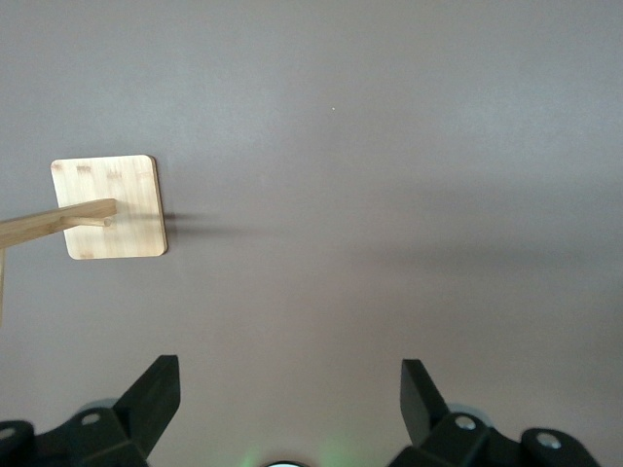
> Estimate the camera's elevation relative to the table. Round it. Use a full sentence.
The camera is 23 in above the table.
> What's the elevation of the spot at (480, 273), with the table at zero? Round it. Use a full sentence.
Measured up from the table, the spot at (480, 273) is at 0 in.
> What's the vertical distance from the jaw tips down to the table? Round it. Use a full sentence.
To bring its tips level with the table, the hand must descend 18 in.
